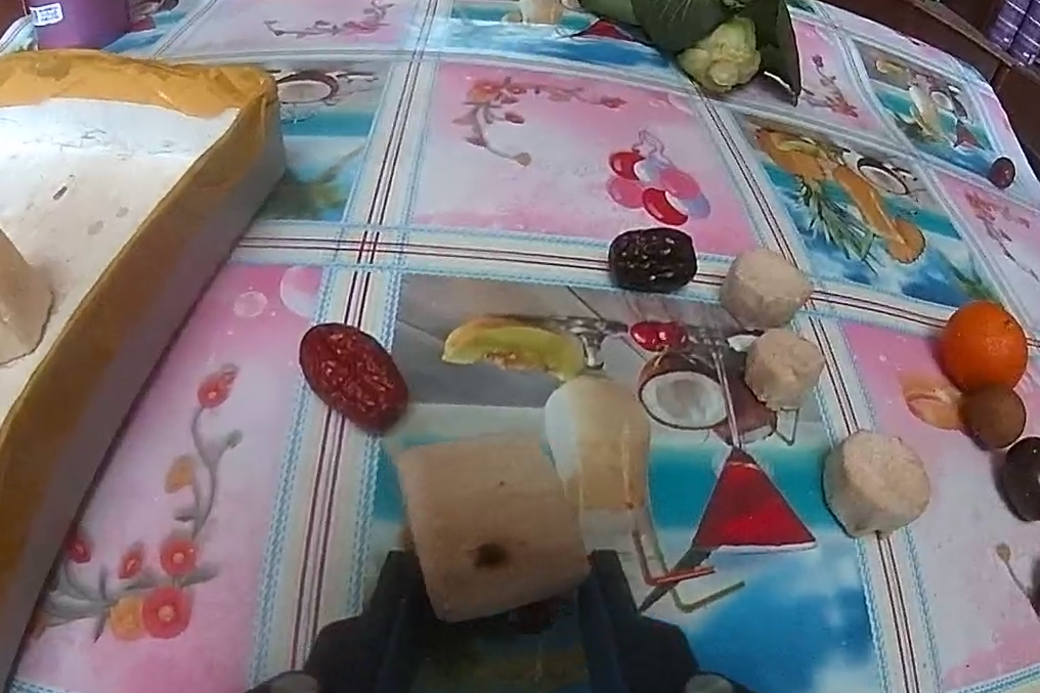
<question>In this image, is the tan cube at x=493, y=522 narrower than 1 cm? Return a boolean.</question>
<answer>False</answer>
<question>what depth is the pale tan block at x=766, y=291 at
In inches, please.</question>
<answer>Approx. 6.6 in</answer>
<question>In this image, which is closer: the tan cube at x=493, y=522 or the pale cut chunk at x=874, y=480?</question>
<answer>The tan cube</answer>
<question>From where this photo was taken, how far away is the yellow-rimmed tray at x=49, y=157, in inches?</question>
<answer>Approx. 7.5 in</answer>
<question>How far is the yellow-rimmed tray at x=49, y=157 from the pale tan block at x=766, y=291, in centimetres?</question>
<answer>Approx. 26.7 cm</answer>
